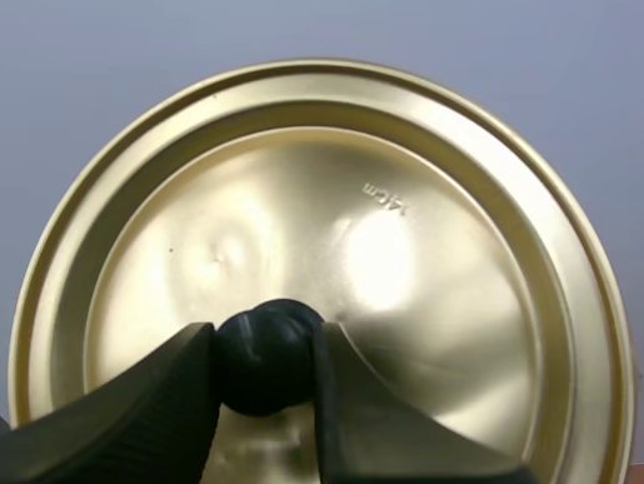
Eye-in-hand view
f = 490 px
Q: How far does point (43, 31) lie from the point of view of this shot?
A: I'd say 28.2 cm.
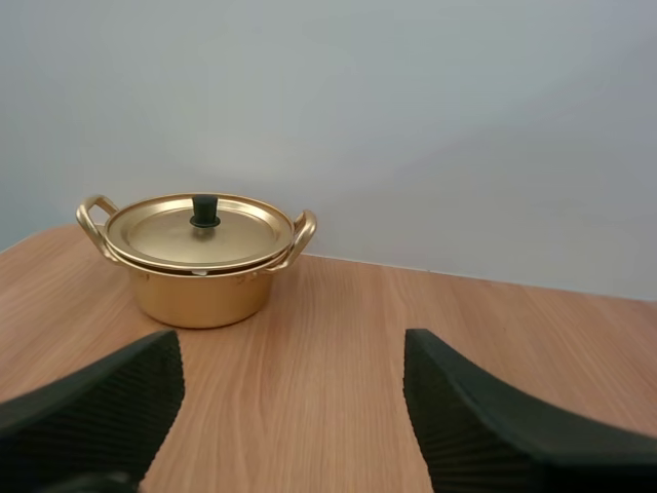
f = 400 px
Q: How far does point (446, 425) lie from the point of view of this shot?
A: I'd say 8.4 cm.
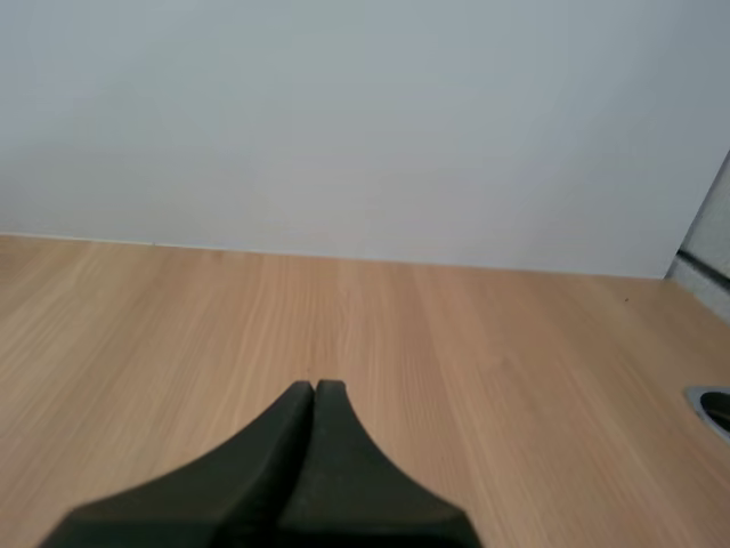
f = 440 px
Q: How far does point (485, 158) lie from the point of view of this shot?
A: I'd say 45.2 cm.
